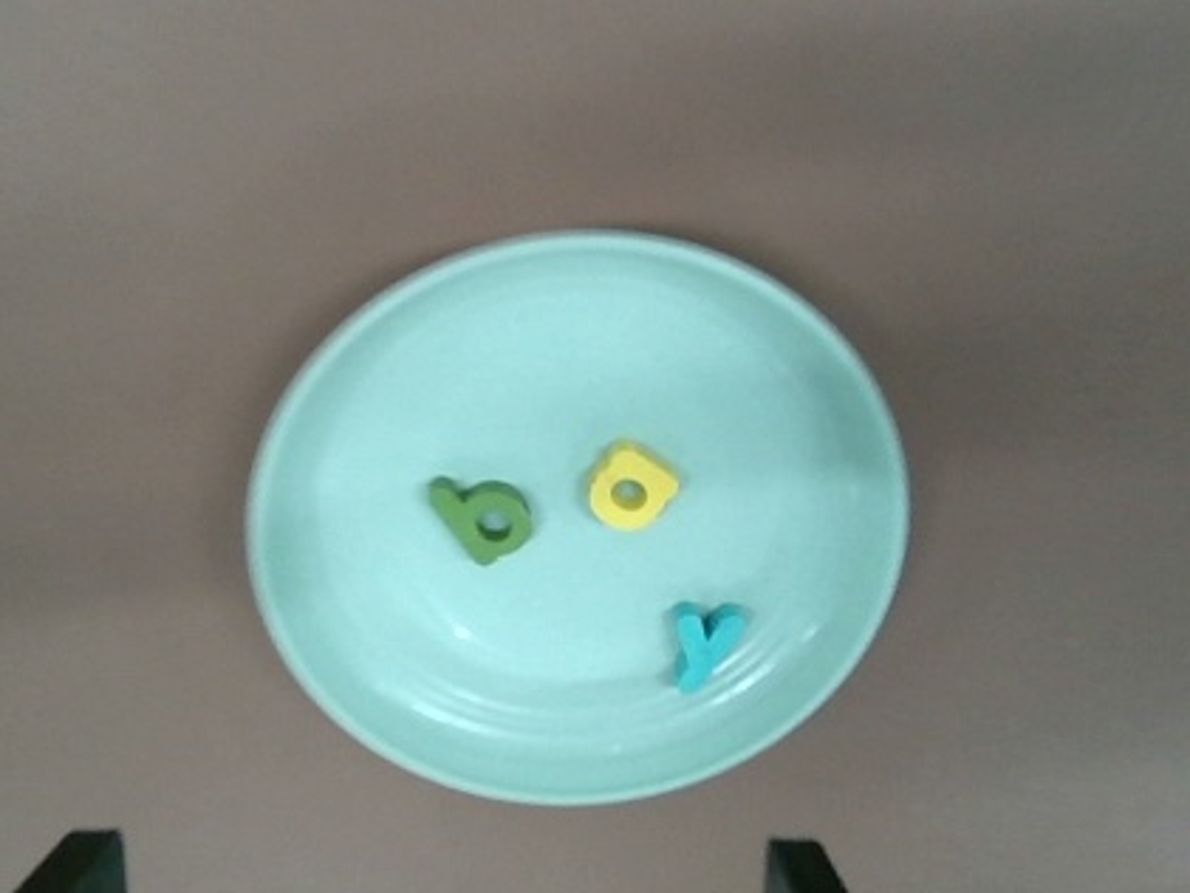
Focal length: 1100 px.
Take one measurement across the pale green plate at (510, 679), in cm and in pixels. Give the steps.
Real span ≈ 19.8 cm
Edges: (250, 518), (905, 518)
Apparent span = 905 − 250 = 655 px
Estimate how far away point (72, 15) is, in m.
0.29
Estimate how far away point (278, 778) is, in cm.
40.8
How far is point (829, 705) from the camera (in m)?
0.40
